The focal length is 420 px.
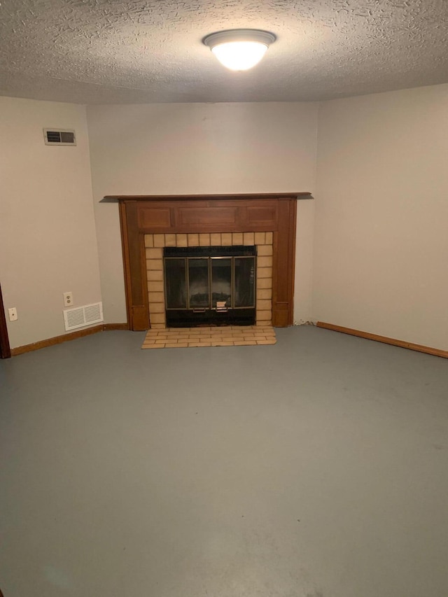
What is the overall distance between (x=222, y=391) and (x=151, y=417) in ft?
1.81

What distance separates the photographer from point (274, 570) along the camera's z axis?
158 cm

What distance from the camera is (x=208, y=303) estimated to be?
13.9ft

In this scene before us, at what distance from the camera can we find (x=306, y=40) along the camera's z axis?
2156 millimetres

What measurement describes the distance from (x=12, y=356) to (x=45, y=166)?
1.65m

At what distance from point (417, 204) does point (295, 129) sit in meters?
1.30

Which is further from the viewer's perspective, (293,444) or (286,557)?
(293,444)

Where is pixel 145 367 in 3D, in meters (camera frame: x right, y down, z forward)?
(-0.63, 0.55, 3.40)

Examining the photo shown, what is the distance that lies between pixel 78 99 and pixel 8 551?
323 centimetres

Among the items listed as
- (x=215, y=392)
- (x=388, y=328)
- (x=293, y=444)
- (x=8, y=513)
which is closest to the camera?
(x=8, y=513)

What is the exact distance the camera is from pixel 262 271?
420 cm

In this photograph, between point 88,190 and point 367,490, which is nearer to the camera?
point 367,490

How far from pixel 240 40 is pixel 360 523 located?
2.30m

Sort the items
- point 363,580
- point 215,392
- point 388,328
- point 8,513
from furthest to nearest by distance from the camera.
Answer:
point 388,328 > point 215,392 > point 8,513 > point 363,580

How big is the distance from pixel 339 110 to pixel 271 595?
3.63 meters

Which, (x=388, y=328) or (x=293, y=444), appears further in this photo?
(x=388, y=328)

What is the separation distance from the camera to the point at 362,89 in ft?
11.0

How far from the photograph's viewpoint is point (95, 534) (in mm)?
1756

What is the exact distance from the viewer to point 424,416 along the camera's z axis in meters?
2.61

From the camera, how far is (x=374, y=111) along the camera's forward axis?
139 inches

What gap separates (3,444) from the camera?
238 cm

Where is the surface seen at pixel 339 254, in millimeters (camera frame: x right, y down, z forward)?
(1092, -418, 4000)

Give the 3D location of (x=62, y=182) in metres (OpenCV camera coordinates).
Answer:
(-1.43, -1.03, 3.74)
